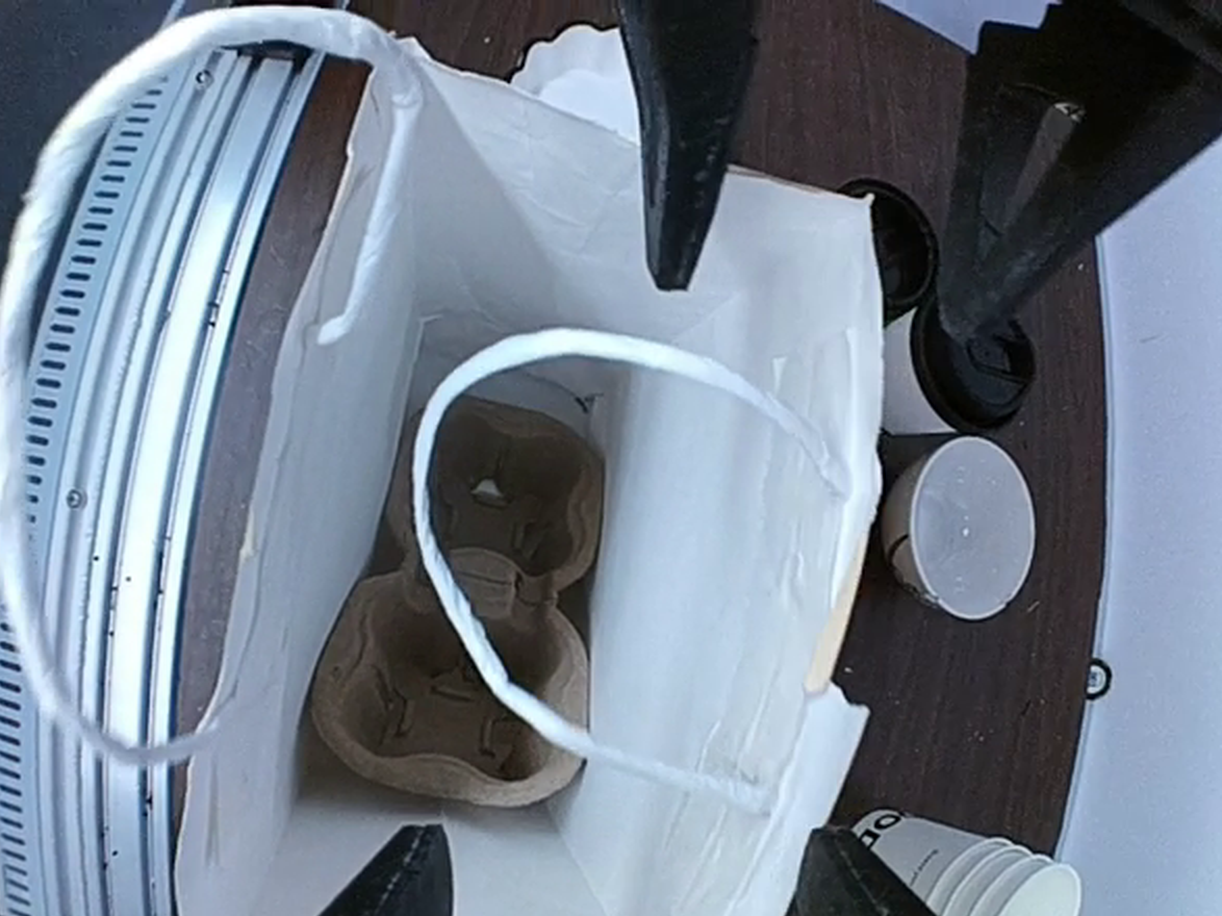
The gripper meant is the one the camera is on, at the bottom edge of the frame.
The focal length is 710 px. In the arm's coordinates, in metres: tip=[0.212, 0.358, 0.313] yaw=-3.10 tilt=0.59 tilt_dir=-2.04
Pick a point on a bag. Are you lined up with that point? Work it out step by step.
Bag: at (735, 521)
Where the gripper would land: (469, 668)
Offset right in the image ≈ 0.066 m
Offset up in the image ≈ 0.057 m
Image right, in the arm's axes = (cos(yaw), sin(yaw)) = (cos(-3.10), sin(-3.10)) = (-0.999, -0.042)
Image up, in the arm's axes = (-sin(yaw), cos(yaw)) = (0.042, -0.999)
Move = offset right · image right + offset up · image up = 0.066 · (-0.999, -0.042) + 0.057 · (0.042, -0.999) = (-0.064, -0.060) m
Target = tip + move = (0.212, 0.358) + (-0.064, -0.060) = (0.148, 0.298) m
Length of the move = √((-0.064)² + (-0.060)²) = 0.088 m
Lined up (within 0.02 m)? 0.088 ≥ 0.02, so no
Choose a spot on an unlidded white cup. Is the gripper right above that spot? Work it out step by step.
Unlidded white cup: at (958, 515)
Where the gripper would land: (469, 668)
Offset right in the image ≈ 0.338 m
Offset up in the image ≈ 0.071 m
Image right, in the arm's axes = (cos(yaw), sin(yaw)) = (cos(-3.10), sin(-3.10)) = (-0.999, -0.042)
Image up, in the arm's axes = (-sin(yaw), cos(yaw)) = (0.042, -0.999)
Move = offset right · image right + offset up · image up = 0.338 · (-0.999, -0.042) + 0.071 · (0.042, -0.999) = (-0.335, -0.085) m
Target = tip + move = (0.212, 0.358) + (-0.335, -0.085) = (-0.123, 0.273) m
Length of the move = √((-0.335)² + (-0.085)²) = 0.346 m
Lined up (within 0.02 m)? 0.346 ≥ 0.02, so no
